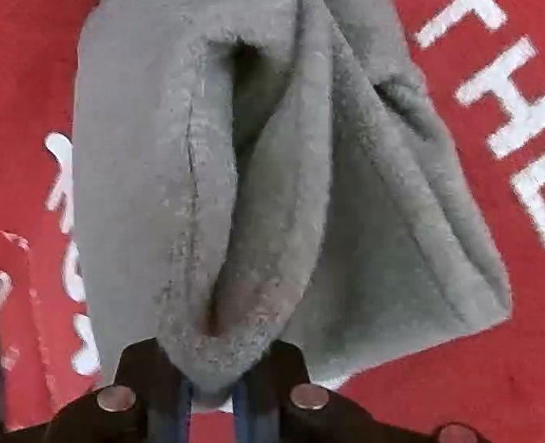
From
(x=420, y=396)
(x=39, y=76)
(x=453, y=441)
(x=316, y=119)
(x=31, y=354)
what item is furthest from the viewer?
(x=31, y=354)

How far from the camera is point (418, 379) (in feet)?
0.563

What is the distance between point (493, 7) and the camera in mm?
142

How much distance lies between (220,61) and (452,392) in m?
0.137

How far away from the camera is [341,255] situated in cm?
15.6

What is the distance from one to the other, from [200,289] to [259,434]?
3.6cm

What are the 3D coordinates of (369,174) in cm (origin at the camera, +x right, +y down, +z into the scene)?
(2.9, -1.4, 14.4)

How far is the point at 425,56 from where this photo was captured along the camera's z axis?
0.161 meters

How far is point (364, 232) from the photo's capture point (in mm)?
149

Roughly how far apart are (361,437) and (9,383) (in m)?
0.865

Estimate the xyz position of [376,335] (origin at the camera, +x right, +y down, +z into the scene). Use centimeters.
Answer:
(3.4, 3.6, 15.1)

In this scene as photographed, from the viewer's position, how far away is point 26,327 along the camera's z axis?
0.649 metres

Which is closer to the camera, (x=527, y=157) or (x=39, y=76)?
(x=527, y=157)

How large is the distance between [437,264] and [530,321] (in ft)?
0.143

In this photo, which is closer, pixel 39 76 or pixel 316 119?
pixel 316 119

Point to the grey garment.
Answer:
(243, 146)

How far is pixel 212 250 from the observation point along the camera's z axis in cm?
10.8

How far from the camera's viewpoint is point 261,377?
0.305ft
